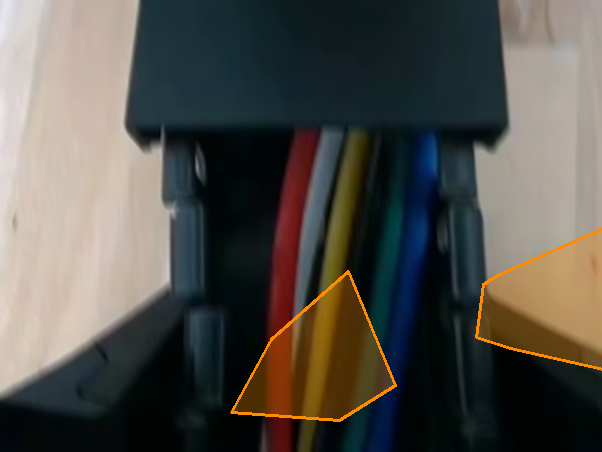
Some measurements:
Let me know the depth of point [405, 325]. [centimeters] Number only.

8.8

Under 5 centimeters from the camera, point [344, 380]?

no

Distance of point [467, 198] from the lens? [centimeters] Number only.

8.3

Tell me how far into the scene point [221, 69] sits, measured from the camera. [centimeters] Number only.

8.1

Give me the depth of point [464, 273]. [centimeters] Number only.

8.1

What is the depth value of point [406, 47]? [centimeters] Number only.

8.2

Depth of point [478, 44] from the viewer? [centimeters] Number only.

8.2

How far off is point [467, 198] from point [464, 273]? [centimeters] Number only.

1.2

